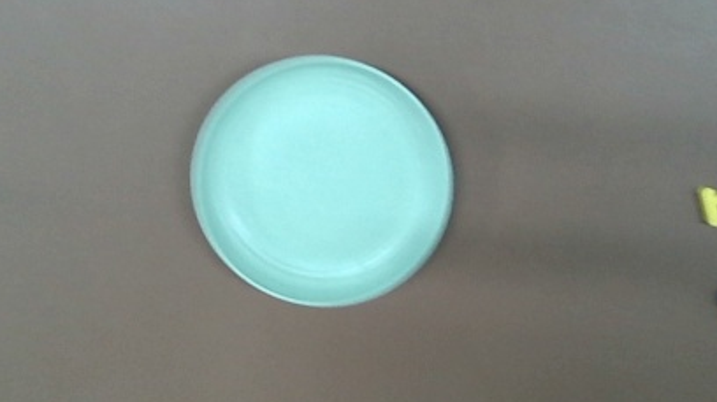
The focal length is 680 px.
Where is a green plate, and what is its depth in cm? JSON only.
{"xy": [320, 178], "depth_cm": 54.8}
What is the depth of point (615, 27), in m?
0.514
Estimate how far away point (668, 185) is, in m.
0.547
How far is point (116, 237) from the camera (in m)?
0.569
